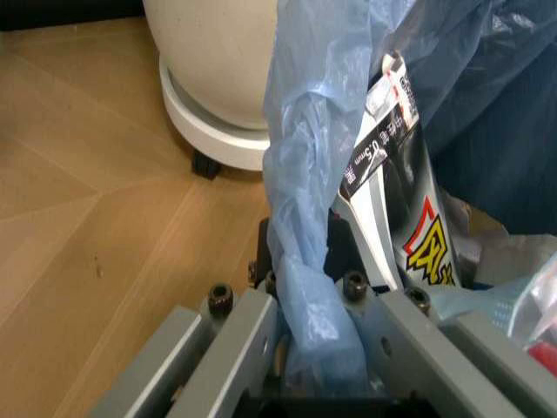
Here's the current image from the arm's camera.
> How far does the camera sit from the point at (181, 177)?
About 59.1cm.
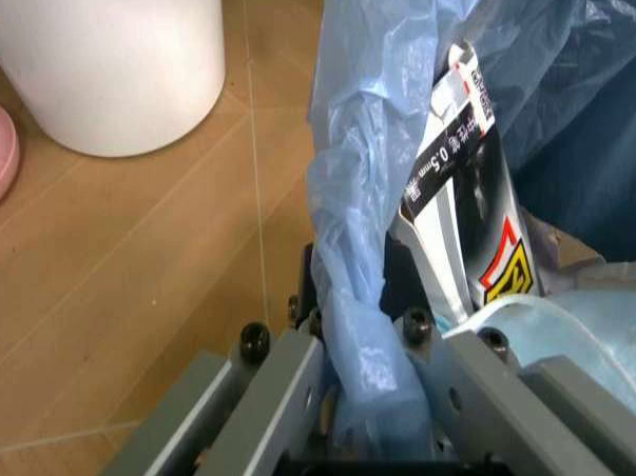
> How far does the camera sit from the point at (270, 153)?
About 63.0cm.
